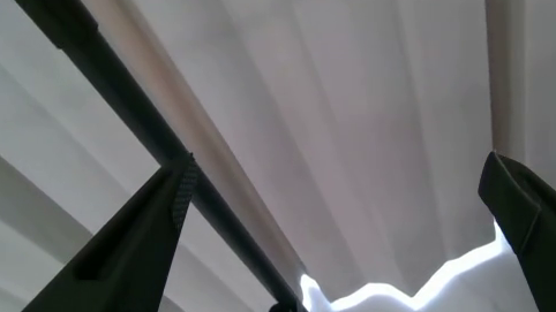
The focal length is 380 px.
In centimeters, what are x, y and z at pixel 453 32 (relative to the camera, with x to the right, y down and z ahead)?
(32.6, -22.9, 68.1)

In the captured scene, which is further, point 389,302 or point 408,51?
point 389,302

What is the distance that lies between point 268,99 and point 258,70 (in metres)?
0.064

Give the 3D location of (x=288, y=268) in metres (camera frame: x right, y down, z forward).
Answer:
(0.032, 0.317, 1.034)

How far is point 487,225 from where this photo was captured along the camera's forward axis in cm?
98.6

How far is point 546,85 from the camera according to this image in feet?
2.545

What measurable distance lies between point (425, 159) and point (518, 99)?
0.241m

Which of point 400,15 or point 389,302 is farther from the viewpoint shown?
point 389,302

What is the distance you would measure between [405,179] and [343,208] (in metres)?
0.171

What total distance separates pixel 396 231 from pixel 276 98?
1.735 feet

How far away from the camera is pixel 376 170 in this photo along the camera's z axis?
2.880ft

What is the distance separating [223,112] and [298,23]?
0.695 ft

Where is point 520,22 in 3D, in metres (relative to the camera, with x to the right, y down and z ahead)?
(0.471, -0.261, 0.700)

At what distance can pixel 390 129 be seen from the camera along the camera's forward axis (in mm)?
812

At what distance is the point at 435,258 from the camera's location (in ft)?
3.297

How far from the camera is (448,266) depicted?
1013 mm

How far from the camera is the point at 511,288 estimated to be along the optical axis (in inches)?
36.43

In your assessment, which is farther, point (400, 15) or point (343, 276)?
point (343, 276)

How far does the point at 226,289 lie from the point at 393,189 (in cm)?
52.3

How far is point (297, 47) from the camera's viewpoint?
66.8cm

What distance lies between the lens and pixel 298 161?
831 mm
